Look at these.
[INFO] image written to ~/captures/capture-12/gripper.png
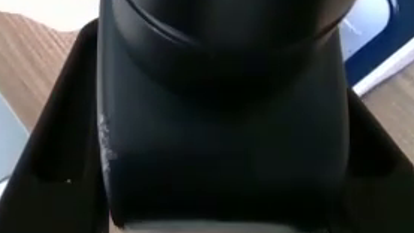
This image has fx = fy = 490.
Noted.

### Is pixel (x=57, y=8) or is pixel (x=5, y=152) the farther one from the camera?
pixel (x=5, y=152)

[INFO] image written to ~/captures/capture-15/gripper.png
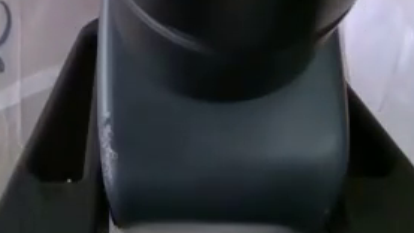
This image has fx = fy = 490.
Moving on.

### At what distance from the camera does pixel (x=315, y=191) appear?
7.7 centimeters

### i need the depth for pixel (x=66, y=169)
8.6 centimeters

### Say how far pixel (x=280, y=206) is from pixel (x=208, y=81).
2.4 centimeters

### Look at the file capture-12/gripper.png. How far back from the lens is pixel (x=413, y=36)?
23.0 centimeters

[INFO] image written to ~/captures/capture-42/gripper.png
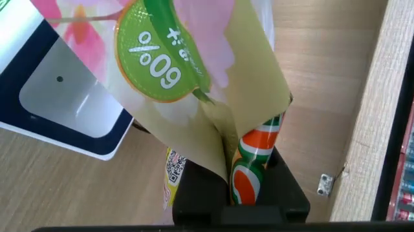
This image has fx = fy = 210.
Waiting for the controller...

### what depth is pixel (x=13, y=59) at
14.2 centimeters

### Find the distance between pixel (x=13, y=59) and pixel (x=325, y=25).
38.8 centimeters

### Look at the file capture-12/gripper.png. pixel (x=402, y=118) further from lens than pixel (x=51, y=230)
yes

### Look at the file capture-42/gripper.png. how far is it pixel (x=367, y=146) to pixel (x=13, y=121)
28.6 centimeters

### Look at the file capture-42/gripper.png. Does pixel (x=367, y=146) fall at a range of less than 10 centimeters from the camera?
no

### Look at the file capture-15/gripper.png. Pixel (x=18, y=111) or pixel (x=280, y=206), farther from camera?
pixel (x=18, y=111)

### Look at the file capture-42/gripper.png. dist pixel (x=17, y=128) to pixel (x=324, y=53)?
37.8 centimeters

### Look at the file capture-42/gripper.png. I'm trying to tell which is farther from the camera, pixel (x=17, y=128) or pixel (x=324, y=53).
pixel (x=324, y=53)

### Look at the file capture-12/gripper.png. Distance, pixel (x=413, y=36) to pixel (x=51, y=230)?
20.1 centimeters

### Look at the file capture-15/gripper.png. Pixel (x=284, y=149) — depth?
7.5 centimeters

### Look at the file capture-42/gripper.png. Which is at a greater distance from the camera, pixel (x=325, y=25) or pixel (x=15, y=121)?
pixel (x=325, y=25)

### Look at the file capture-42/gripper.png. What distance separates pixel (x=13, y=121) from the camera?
14.4 centimeters

